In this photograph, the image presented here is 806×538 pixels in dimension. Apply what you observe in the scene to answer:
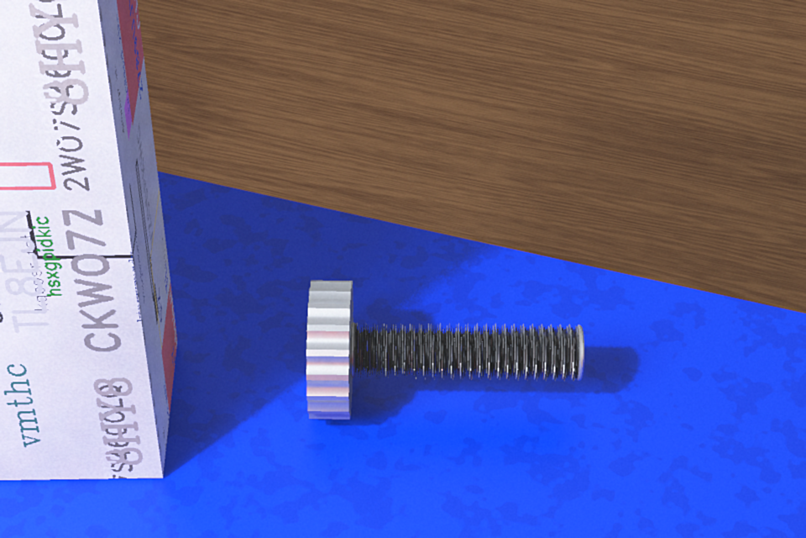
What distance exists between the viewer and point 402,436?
0.455 metres

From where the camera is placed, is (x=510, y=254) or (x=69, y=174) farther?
(x=510, y=254)

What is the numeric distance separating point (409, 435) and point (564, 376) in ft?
0.151

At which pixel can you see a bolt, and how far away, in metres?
(420, 350), 0.449 metres

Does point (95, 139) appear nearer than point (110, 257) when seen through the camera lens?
Yes

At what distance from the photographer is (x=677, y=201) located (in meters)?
1.822

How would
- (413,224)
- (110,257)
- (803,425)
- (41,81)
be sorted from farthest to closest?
(413,224)
(803,425)
(110,257)
(41,81)

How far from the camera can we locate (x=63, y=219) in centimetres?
38.0

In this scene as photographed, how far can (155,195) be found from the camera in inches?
17.09

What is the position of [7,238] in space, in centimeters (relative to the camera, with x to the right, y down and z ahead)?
(-9.3, -0.7, 38.4)

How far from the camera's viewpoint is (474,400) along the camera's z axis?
18.33 inches

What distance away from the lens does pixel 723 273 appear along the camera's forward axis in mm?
1734

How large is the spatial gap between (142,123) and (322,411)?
3.66 inches

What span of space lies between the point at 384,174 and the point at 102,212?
4.846 ft

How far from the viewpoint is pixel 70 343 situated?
0.407 meters

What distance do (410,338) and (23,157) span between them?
0.416 ft

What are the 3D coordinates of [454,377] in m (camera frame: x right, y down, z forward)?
(0.015, 0.031, 0.472)

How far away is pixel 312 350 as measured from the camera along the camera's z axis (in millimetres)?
434
